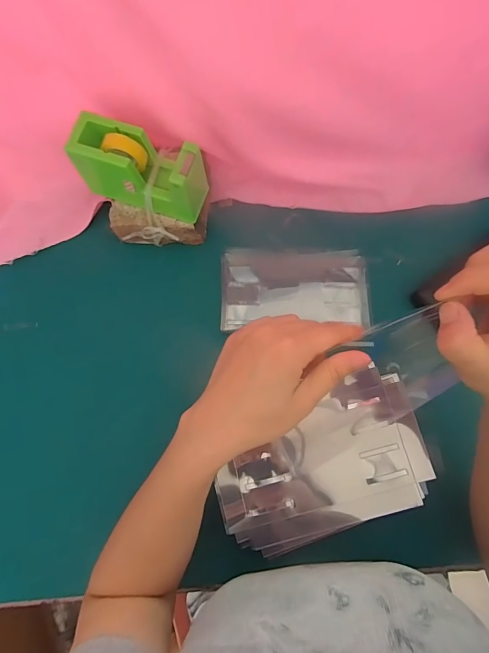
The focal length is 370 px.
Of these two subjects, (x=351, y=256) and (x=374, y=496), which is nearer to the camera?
(x=374, y=496)

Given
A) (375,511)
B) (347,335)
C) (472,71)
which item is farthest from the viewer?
(472,71)

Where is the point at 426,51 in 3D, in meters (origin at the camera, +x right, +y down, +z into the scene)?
(0.188, -0.283, 0.389)

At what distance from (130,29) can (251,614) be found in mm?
473

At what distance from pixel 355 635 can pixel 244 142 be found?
1.454 ft

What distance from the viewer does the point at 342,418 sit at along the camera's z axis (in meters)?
0.397

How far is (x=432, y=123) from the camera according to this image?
0.438m

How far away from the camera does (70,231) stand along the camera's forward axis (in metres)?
0.482

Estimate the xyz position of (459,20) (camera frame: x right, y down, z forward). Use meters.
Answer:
(0.215, -0.306, 0.378)

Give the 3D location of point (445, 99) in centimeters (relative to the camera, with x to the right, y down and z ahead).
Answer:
(22.6, -25.6, 42.4)

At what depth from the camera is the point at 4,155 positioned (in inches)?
16.83

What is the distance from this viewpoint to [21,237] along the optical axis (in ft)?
1.552

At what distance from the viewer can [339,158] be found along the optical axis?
0.452 meters

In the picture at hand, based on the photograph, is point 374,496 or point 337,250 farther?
point 337,250

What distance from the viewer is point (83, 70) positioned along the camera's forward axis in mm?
371

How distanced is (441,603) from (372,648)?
64 millimetres

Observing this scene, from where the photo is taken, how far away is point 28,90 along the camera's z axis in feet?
1.267

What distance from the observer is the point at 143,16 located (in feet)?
1.038

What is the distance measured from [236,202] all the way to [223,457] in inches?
13.64

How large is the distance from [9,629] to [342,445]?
0.872m

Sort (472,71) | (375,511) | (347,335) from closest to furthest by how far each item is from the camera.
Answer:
1. (347,335)
2. (375,511)
3. (472,71)

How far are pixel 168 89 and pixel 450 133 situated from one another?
0.330m

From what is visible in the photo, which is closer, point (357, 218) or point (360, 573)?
point (360, 573)
